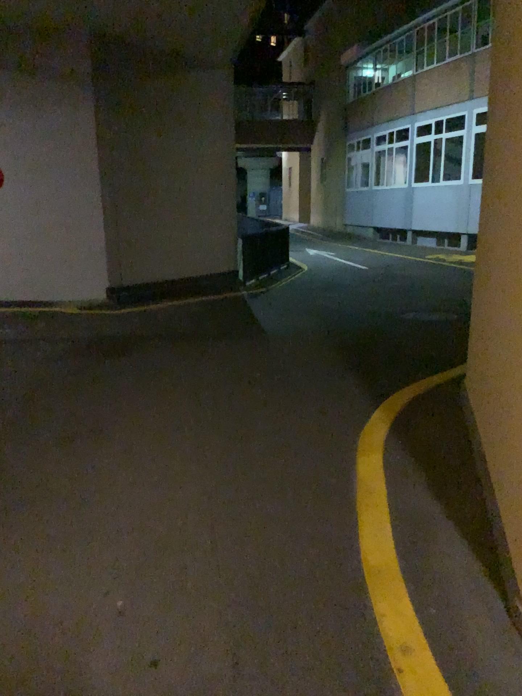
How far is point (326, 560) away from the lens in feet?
8.02

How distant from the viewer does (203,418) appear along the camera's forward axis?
4.05 meters

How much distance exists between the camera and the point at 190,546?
8.36 feet

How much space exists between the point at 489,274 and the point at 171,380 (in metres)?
2.66

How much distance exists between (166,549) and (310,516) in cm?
71

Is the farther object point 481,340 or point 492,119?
point 481,340

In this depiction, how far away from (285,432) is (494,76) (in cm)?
243

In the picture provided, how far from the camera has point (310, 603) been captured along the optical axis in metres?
2.19

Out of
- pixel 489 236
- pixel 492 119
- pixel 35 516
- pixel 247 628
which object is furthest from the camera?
pixel 489 236

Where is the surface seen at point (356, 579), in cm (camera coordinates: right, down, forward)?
(39, 96, 232)

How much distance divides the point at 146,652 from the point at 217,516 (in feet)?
2.87

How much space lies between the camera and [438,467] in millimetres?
3236

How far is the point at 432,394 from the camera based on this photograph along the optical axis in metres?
4.49

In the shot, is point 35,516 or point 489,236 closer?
point 35,516

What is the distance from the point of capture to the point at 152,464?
3334 mm

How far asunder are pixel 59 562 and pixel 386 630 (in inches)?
53.1

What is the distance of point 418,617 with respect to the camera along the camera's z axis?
2.10m

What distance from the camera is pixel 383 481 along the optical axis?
3102 millimetres

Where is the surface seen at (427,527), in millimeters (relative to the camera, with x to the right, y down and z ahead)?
(768, 861, 2652)

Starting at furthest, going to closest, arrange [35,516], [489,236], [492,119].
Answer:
[489,236], [492,119], [35,516]

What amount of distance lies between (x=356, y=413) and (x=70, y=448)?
6.37ft

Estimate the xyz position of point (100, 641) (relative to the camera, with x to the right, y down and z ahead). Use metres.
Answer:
(-0.56, 1.05, 2.01)
